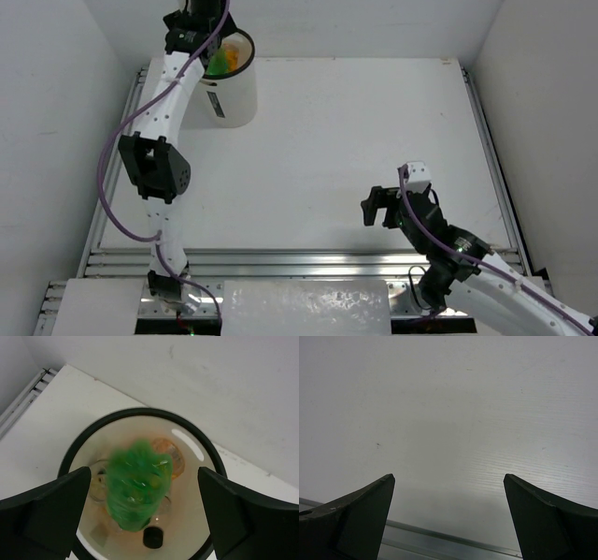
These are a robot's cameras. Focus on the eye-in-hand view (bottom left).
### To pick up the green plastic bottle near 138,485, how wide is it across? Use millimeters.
81

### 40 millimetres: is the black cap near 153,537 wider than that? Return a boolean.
False

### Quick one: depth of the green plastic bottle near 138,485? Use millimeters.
214

